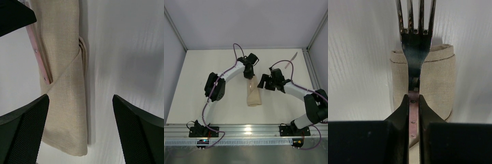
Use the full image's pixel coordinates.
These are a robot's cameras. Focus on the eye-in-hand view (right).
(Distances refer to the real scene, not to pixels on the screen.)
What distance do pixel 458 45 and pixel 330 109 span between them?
19.3 centimetres

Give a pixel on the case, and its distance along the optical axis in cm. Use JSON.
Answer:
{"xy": [440, 80], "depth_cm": 15.2}

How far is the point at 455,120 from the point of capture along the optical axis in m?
0.231

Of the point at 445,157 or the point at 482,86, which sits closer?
the point at 445,157

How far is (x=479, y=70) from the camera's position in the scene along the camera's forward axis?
7.36 inches

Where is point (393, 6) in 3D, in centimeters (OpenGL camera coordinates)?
(-1.7, 7.7, -13.8)

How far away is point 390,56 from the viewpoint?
148mm

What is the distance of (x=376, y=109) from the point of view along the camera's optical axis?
200 mm

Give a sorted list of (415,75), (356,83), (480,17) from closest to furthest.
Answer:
(415,75) < (480,17) < (356,83)

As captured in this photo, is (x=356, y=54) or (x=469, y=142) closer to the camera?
(x=469, y=142)

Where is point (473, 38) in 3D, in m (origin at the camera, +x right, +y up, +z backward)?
(0.079, 0.054, -0.163)

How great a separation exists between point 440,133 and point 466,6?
6.18 inches

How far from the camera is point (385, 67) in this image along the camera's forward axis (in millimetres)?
170

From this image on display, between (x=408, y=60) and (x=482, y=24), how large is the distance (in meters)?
0.109

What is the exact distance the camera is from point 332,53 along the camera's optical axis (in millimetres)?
155

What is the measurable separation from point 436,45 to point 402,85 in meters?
0.064

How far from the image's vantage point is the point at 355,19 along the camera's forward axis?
0.460 feet

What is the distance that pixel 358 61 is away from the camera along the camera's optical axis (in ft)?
0.533

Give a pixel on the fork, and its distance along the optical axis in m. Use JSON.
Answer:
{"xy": [415, 44], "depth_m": 0.110}
